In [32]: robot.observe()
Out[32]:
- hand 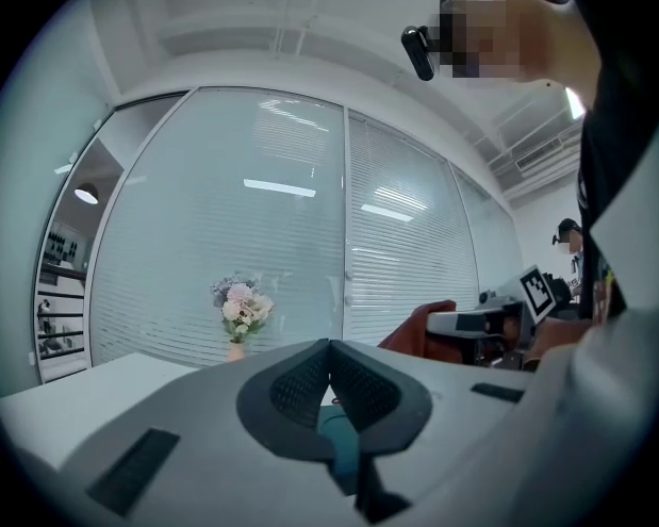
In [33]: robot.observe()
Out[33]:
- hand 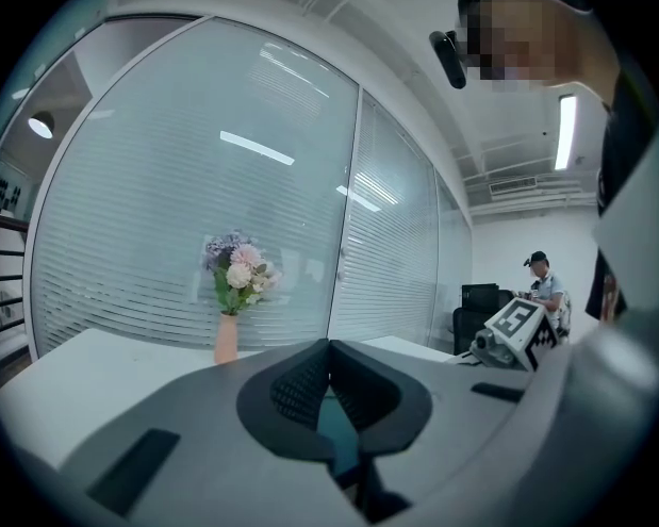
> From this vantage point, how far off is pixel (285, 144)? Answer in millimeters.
504 millimeters
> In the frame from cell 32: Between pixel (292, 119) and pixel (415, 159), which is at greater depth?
pixel (415, 159)
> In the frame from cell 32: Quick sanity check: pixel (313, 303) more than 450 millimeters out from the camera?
yes
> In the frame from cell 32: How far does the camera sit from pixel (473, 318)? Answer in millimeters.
138 millimeters
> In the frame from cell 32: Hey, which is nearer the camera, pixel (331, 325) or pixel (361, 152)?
pixel (331, 325)
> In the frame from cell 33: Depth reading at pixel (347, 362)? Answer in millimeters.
85 millimeters
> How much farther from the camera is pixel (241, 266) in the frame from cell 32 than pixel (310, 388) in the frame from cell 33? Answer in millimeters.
446 millimeters
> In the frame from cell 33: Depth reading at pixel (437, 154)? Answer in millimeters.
1515 millimeters
